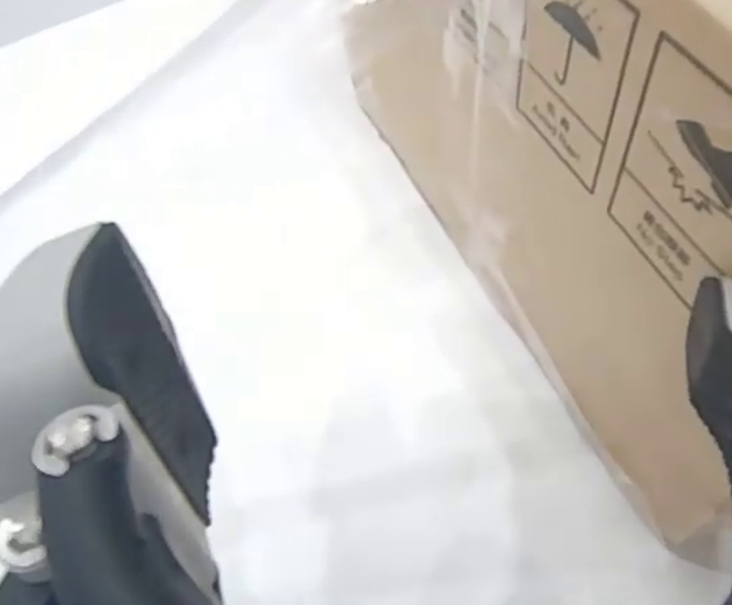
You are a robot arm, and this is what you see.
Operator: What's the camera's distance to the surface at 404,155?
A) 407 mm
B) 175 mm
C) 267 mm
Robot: C)
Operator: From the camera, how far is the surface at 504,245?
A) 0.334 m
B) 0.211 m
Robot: B)
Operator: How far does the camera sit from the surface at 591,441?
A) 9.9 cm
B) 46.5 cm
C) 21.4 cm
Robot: C)
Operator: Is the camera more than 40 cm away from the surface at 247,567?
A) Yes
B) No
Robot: B)
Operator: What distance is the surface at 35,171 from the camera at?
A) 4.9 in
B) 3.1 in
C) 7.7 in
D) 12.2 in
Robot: D)
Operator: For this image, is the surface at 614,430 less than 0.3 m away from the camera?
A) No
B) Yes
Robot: B)
